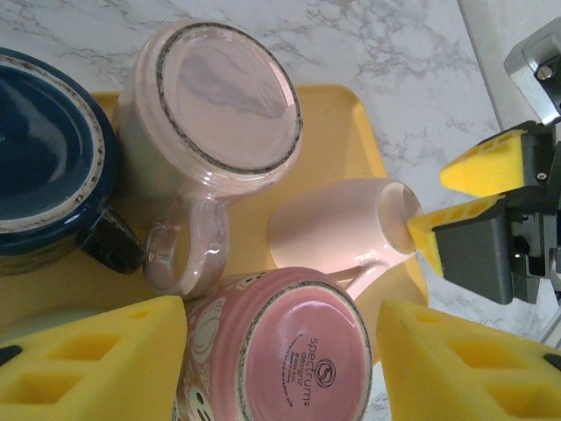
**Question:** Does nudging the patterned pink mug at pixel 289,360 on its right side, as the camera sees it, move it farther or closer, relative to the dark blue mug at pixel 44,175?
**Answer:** Closer.

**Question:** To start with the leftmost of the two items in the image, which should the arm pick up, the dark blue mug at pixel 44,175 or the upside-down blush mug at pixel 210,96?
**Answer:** The dark blue mug.

